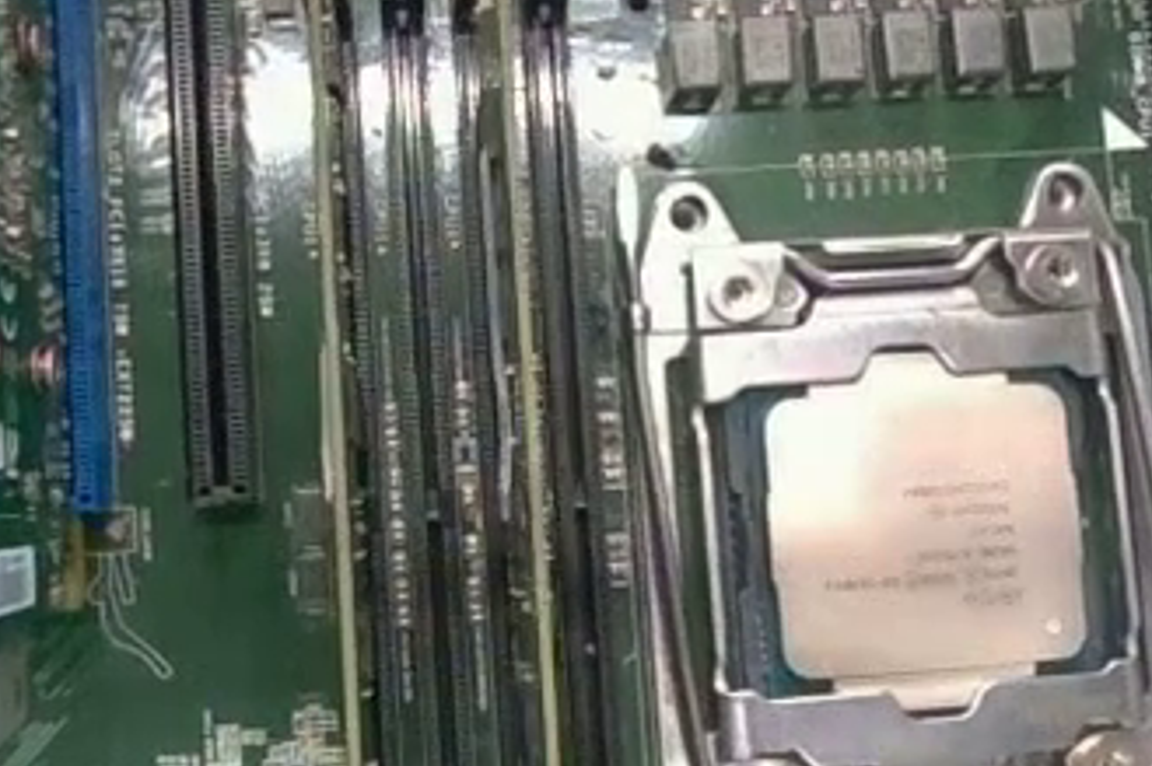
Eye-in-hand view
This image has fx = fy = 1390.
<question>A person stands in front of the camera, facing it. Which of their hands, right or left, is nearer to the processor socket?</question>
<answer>left</answer>
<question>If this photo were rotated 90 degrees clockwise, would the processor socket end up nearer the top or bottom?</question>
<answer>bottom</answer>
